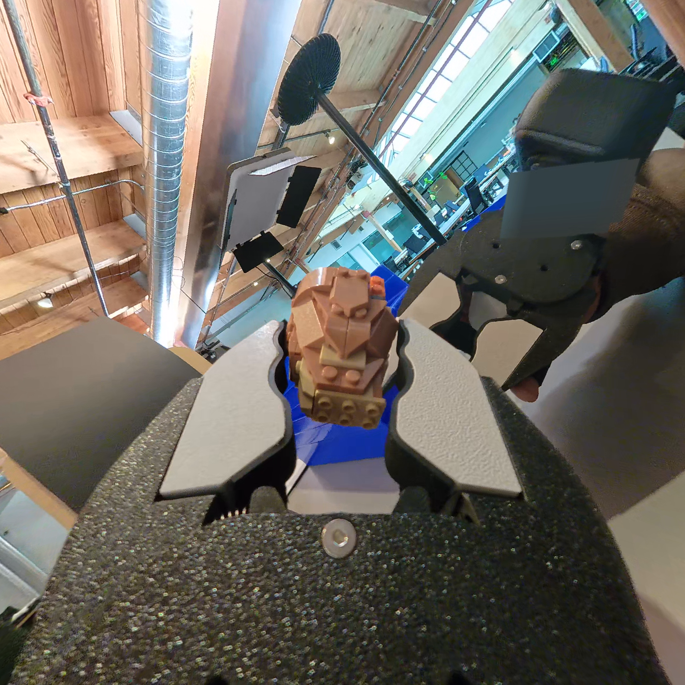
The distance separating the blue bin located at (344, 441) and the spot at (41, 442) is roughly 51.3 cm.
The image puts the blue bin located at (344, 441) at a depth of 38.1 cm.
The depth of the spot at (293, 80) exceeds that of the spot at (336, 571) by 125.9 cm.
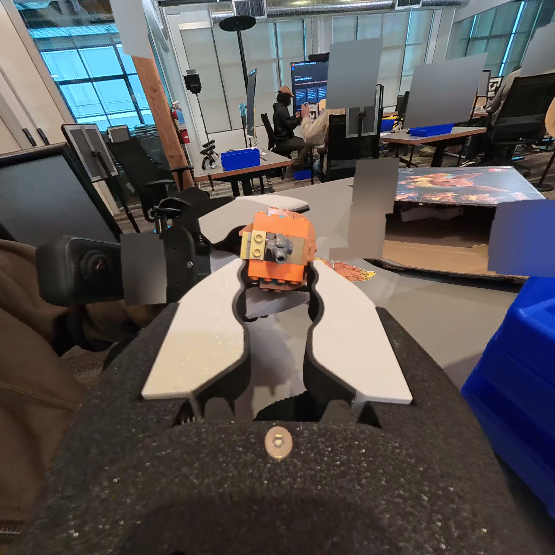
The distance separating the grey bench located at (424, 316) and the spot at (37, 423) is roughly 40.3 cm.
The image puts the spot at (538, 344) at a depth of 11.9 cm.
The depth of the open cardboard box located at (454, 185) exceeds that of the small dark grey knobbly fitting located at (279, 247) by 31.3 cm.
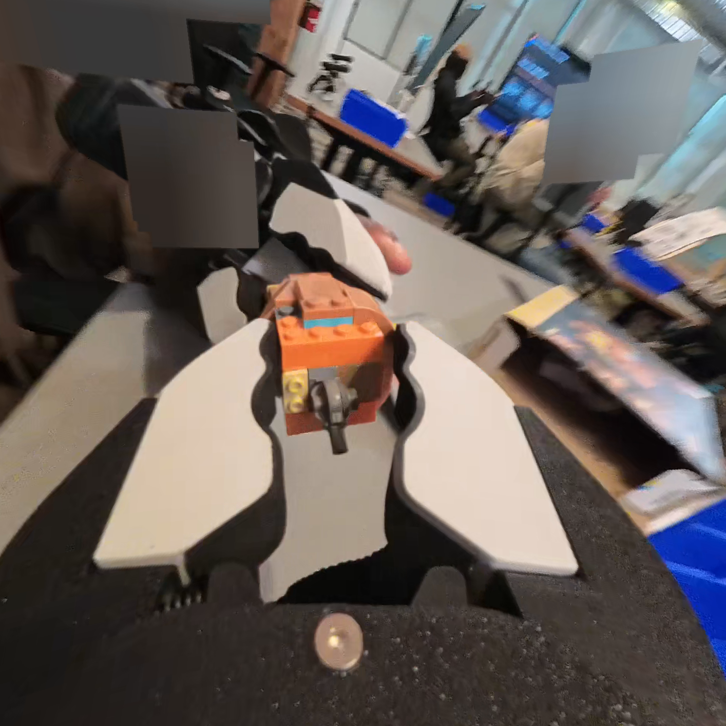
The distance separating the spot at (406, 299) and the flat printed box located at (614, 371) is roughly 26.6 cm.
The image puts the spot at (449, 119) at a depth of 378.8 cm.
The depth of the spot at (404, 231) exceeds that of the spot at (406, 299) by 19.7 cm.
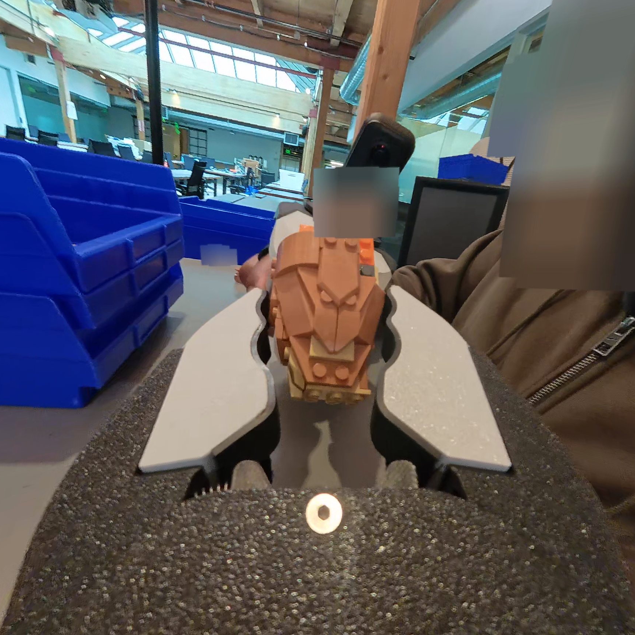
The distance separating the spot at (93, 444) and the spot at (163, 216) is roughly 33.1 cm.
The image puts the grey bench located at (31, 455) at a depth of 20.2 cm.
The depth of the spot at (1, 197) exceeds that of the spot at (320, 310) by 6.0 cm.
